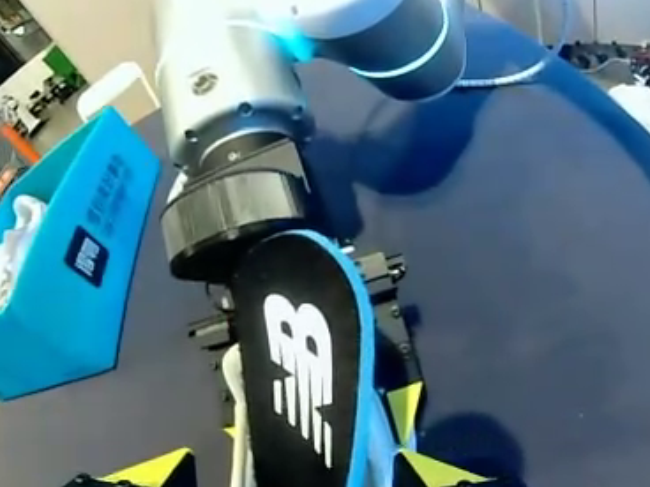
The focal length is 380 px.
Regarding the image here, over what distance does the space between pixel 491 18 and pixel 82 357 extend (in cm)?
81.3

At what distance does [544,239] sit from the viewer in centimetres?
26.5

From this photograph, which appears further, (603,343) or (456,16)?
(456,16)

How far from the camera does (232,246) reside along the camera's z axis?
0.145 m

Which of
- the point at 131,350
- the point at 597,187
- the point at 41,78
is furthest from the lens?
the point at 41,78

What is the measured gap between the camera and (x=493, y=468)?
7.04 inches

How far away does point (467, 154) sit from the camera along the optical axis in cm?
35.0

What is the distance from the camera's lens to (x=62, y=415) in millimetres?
315

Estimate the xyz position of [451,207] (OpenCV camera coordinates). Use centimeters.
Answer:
(11.0, -3.4, 31.5)

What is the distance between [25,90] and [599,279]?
818.0 cm

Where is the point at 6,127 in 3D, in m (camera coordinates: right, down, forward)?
(-2.392, -1.058, 2.014)

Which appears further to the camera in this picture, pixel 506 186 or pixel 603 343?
pixel 506 186

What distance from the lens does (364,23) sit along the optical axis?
0.205 meters

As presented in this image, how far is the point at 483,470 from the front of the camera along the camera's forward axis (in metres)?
0.181

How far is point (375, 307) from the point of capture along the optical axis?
0.643 feet

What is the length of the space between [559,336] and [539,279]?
0.047 metres

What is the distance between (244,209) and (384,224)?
20.2 centimetres

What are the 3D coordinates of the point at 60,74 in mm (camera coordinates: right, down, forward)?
(-4734, -3463, 5207)

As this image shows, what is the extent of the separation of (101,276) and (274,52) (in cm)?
29.7

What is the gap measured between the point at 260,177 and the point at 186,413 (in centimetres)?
22.4

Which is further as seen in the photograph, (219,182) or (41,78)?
(41,78)

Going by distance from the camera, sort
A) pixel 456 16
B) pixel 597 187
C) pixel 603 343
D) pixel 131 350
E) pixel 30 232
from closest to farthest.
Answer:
1. pixel 603 343
2. pixel 456 16
3. pixel 597 187
4. pixel 131 350
5. pixel 30 232

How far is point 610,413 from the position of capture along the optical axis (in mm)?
170
